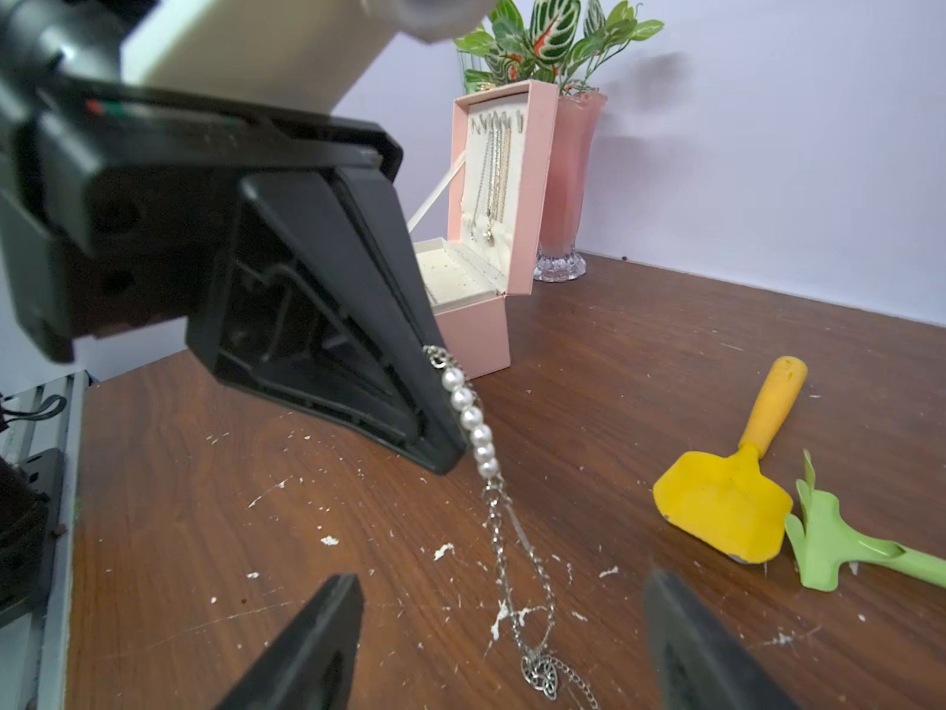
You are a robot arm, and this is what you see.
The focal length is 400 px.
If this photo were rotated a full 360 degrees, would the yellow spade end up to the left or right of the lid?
right
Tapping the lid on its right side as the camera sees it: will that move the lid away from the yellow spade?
yes
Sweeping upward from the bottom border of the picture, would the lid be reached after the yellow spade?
yes
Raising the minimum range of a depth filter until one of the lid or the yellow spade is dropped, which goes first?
the yellow spade
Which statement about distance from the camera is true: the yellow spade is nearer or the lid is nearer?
the yellow spade is nearer
